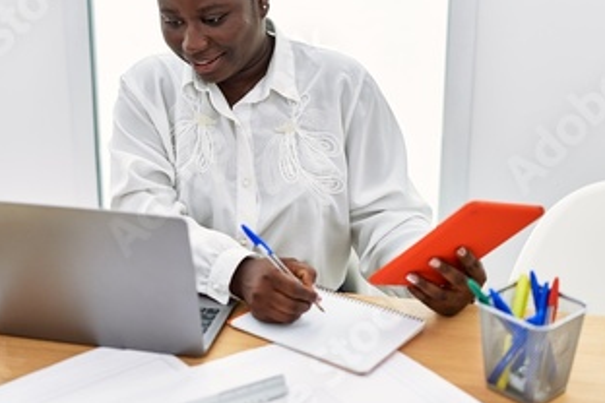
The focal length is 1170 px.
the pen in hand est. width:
0.01 meters
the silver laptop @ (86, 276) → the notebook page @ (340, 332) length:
0.30 meters
